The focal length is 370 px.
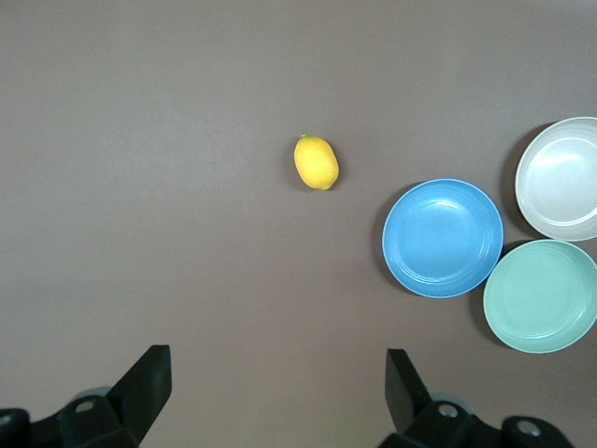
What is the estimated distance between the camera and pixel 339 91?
59.4 cm

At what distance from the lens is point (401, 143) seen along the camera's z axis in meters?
0.60

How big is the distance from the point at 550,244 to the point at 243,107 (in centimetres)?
55.6

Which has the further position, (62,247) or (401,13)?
(62,247)

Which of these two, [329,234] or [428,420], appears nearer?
[428,420]

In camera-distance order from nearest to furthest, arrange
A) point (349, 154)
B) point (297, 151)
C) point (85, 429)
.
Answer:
point (85, 429), point (297, 151), point (349, 154)

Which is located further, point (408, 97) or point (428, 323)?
point (428, 323)

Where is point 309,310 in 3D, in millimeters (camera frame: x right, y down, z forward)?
(20, 152, 640)

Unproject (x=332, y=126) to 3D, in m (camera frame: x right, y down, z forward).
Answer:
(0.056, -0.159, 0.601)

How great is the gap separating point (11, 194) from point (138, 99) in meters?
0.28

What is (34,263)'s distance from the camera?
0.64 metres

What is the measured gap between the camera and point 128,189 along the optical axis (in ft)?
2.04

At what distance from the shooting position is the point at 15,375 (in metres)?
0.67

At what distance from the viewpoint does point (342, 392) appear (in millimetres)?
657

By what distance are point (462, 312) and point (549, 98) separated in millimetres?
381

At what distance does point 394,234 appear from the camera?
0.61 m

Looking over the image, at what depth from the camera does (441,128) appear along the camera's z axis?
1.956 ft

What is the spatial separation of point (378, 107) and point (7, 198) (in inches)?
25.60

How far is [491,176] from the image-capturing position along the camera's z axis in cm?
60.3

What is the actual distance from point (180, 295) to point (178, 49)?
1.351 feet

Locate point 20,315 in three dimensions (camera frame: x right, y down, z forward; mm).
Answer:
(-502, 165, 656)

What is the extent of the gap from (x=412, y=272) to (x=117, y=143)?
0.54 meters

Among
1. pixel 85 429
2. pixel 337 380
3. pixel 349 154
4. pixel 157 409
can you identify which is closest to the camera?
pixel 85 429
